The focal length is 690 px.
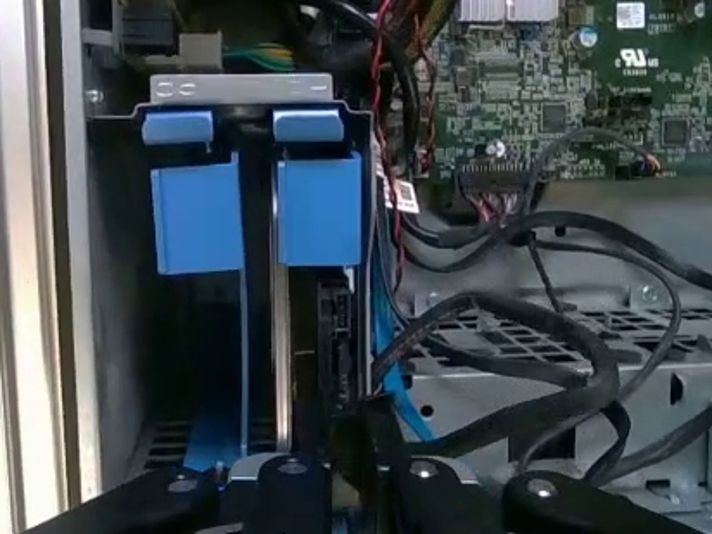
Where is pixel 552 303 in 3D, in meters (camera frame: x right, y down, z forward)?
(0.090, 0.016, 0.329)

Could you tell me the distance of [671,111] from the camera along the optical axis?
324mm

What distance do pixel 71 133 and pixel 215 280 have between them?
0.550ft

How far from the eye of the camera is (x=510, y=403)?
0.792 feet

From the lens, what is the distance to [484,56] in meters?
0.304

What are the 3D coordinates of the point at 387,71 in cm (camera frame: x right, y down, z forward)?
(1.1, -7.1, 24.5)

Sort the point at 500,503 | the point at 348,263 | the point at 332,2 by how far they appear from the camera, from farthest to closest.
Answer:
1. the point at 332,2
2. the point at 348,263
3. the point at 500,503

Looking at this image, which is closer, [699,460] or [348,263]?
[348,263]

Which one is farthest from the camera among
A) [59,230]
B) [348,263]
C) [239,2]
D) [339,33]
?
[239,2]

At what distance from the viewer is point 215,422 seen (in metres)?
0.247

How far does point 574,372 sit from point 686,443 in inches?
1.79

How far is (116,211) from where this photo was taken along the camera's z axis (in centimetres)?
17.5

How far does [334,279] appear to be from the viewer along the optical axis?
0.176 metres

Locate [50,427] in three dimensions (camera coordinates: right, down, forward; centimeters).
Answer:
(-14.6, 7.7, 32.0)

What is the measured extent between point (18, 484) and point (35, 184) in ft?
0.475

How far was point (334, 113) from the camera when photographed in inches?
6.44

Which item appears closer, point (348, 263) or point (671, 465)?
point (348, 263)

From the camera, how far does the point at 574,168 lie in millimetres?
320

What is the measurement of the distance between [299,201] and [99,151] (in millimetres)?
49

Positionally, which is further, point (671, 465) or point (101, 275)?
point (671, 465)

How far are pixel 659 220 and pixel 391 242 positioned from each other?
0.523ft

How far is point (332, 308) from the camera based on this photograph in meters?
0.177

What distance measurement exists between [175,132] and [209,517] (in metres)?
0.089
